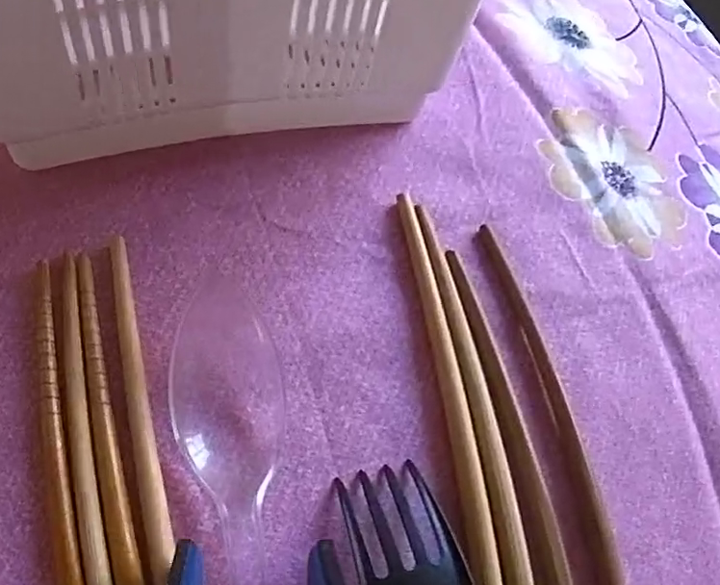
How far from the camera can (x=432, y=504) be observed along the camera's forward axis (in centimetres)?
13.3

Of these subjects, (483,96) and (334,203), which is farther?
(483,96)

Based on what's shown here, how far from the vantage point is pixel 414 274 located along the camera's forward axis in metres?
0.16

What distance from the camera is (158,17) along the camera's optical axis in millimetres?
122

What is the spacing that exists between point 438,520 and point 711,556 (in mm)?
100

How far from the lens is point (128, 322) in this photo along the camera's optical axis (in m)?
0.14

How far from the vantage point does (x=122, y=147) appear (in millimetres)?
161

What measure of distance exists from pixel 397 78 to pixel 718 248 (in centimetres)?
14.1

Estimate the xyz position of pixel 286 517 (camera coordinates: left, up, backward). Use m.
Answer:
(0.016, -0.052, -0.130)

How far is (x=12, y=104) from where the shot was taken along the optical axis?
0.423ft

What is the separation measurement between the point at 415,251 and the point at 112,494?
0.331ft

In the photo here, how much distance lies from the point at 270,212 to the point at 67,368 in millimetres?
70

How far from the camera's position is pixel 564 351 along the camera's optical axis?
16.7 centimetres

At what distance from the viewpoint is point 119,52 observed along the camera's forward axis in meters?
0.13

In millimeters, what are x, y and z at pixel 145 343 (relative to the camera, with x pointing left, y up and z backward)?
(53, -12, -141)

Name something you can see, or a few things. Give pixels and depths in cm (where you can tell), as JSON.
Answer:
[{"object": "clear plastic spoon", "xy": [227, 401]}, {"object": "black plastic fork", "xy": [398, 546], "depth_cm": 12.7}]

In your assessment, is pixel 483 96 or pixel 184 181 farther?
pixel 483 96

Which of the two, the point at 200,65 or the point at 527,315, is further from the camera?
the point at 527,315
